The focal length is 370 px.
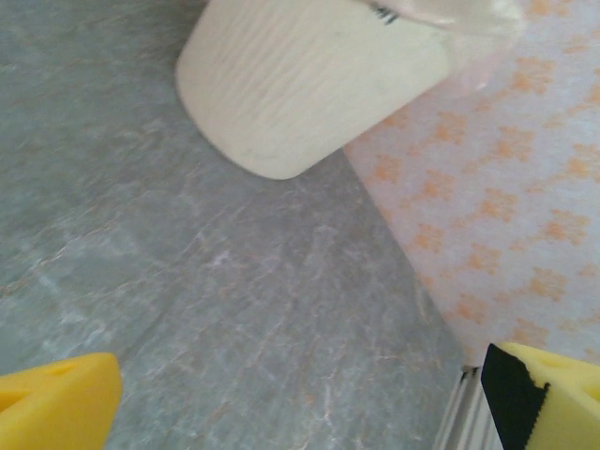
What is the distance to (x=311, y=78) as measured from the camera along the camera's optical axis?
0.340m

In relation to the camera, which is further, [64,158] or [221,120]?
[221,120]

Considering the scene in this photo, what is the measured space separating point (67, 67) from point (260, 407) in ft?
1.177

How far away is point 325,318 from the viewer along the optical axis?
42.8cm

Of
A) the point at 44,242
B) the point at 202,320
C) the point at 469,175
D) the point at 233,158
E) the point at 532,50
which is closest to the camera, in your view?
the point at 44,242

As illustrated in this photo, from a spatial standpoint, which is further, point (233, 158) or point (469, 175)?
point (469, 175)

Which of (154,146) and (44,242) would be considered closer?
(44,242)

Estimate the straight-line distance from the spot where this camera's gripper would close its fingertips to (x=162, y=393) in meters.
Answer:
0.226

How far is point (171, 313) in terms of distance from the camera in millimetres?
306

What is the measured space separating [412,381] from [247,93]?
16.32 inches

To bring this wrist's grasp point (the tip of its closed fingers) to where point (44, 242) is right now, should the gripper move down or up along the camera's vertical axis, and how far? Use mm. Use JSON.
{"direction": "up", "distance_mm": 23}

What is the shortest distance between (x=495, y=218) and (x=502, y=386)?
56.0 centimetres

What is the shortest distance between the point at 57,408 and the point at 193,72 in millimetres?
400

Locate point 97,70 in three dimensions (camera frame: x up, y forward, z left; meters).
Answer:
(0.154, 0.363, 0.197)

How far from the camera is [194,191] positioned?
0.380 m

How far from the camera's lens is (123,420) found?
9.80 inches

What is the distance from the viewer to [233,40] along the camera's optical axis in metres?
0.355

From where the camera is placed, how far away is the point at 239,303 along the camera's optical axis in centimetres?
35.6

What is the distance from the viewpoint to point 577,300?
538 millimetres

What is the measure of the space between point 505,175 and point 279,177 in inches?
13.61

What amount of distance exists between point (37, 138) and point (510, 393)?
34.9 centimetres

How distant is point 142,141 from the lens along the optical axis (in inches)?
14.29

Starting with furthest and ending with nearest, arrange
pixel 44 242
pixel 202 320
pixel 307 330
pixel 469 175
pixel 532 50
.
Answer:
pixel 469 175 → pixel 532 50 → pixel 307 330 → pixel 202 320 → pixel 44 242

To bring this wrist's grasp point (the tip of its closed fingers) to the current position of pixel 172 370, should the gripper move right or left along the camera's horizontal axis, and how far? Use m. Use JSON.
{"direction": "left", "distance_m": 0.097}

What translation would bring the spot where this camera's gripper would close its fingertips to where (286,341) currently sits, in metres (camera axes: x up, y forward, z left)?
(-0.083, 0.281, 0.010)

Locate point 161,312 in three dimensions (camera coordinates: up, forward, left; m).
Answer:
(-0.071, 0.301, 0.109)

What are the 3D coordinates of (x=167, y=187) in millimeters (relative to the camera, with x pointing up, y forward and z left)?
(38, 359, 125)
